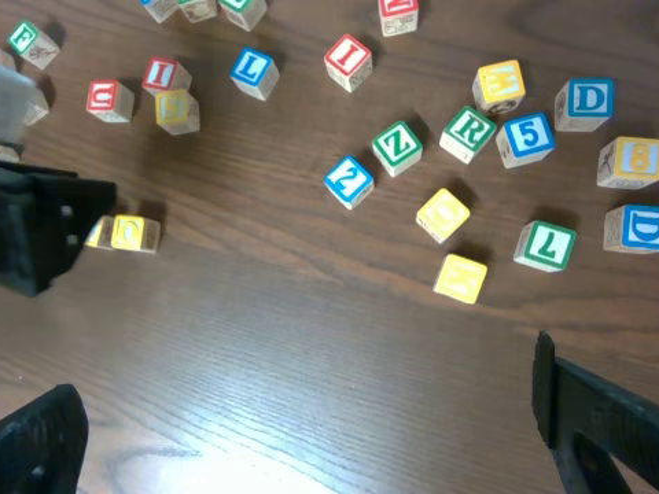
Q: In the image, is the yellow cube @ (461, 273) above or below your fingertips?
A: Above
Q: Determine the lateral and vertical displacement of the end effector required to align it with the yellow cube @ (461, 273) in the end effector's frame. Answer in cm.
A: Right: 12.5cm, down: 8.8cm
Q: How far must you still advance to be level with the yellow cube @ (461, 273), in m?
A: 0.226m
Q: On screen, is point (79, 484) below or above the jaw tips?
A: Below
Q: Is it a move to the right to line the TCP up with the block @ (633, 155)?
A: Yes
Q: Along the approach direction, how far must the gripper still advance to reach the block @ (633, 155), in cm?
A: 24.8cm
